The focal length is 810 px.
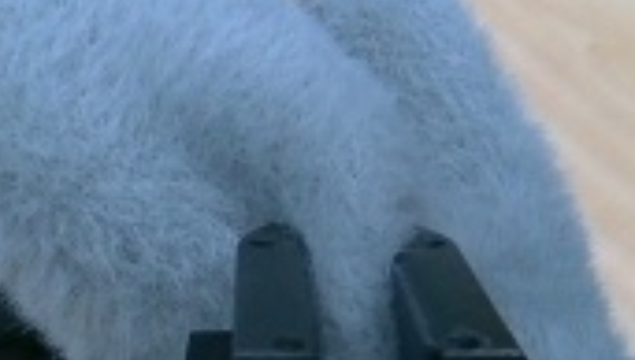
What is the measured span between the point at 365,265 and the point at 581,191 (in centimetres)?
15.7

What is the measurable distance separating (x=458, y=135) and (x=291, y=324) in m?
0.06

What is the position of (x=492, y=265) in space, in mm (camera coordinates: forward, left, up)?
(119, -25, -13)

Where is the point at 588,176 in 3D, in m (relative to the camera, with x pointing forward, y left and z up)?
(0.247, -0.081, 0.001)

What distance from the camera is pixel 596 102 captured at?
266 mm

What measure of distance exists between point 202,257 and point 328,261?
18 millimetres

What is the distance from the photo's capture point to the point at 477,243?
0.394 feet

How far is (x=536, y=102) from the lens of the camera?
0.26 meters

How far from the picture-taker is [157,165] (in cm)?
11.7

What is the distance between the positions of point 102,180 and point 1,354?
94 millimetres

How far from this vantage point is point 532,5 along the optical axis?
291 millimetres

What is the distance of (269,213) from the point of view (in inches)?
4.57

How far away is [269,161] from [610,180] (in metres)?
0.16

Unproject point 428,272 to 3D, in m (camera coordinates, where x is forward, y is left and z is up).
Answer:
(0.094, -0.013, -0.011)

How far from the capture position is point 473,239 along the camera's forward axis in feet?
0.39

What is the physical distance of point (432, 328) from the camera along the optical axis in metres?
0.08

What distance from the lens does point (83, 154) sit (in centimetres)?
11.7
